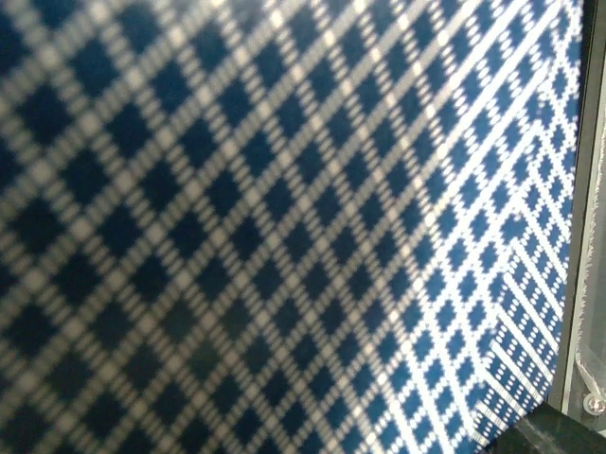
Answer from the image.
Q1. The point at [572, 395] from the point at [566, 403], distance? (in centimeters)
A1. 0.6 cm

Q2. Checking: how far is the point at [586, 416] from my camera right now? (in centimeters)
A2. 21.9 cm

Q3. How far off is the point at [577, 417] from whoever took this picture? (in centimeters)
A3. 21.9 cm

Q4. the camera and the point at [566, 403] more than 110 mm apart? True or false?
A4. true

